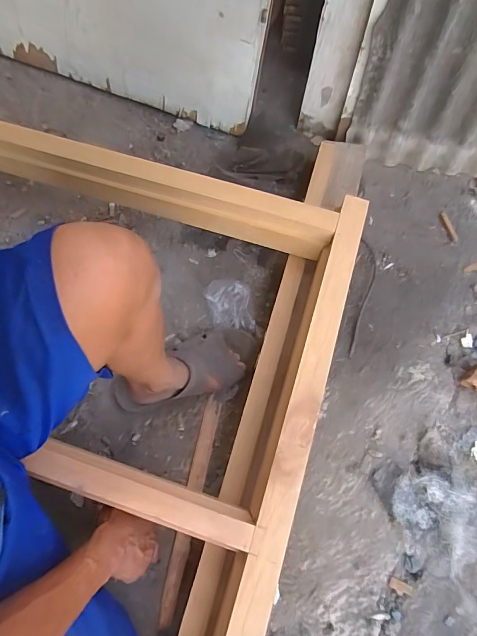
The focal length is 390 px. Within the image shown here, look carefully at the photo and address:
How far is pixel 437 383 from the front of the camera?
30.51 inches

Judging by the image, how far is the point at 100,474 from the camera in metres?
0.54

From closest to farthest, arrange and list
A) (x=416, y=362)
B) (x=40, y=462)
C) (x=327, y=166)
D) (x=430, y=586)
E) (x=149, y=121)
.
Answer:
(x=40, y=462) → (x=430, y=586) → (x=416, y=362) → (x=327, y=166) → (x=149, y=121)

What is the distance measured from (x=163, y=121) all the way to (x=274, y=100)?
0.994 feet

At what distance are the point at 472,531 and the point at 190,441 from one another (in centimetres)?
51.1

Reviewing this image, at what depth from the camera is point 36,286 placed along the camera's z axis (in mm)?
324

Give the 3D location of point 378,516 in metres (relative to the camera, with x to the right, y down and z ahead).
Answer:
(0.239, 0.340, 0.688)

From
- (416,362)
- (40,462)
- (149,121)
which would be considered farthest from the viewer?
(149,121)

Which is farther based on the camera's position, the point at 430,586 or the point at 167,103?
the point at 167,103

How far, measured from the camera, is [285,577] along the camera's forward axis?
66.5 centimetres

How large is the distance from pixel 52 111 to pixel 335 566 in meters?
1.19

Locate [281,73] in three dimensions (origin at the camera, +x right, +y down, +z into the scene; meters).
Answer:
(0.121, -0.689, 1.085)

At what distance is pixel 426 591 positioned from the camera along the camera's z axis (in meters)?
0.66

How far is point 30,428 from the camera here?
414 millimetres

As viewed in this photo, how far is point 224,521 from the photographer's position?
52.8 cm

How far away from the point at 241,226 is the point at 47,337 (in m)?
0.48

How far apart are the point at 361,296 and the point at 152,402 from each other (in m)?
0.49

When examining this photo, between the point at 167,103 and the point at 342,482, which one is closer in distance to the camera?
the point at 342,482

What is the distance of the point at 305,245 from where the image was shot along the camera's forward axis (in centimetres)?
74.0

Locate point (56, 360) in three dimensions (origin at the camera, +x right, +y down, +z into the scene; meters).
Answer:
(-0.167, 0.039, 0.357)

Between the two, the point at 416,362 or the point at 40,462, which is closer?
the point at 40,462

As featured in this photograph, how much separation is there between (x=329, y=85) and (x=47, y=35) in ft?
2.25

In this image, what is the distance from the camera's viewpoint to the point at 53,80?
98.9 cm
